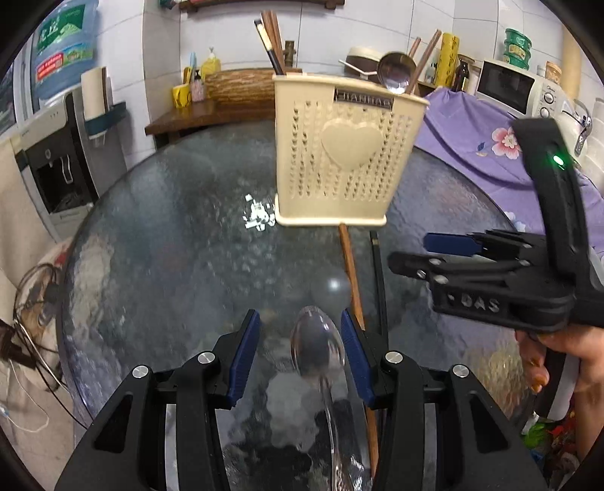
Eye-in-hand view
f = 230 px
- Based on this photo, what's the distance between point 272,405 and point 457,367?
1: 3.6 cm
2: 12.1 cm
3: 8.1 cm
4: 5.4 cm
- 2: 12.1 cm
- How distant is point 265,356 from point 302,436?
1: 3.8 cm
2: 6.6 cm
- 2: 6.6 cm
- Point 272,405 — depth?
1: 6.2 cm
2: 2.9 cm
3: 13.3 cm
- 3: 13.3 cm
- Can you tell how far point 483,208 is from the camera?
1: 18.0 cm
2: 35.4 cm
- 2: 35.4 cm
